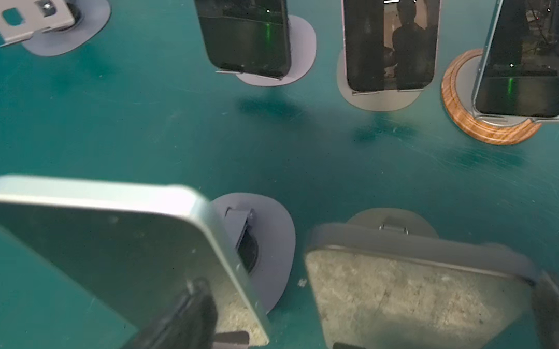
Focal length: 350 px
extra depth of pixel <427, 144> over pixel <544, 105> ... 2.5in
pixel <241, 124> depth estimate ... 12.6in
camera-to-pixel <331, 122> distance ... 11.9in
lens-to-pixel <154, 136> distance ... 13.1in
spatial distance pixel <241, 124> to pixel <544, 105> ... 9.6in
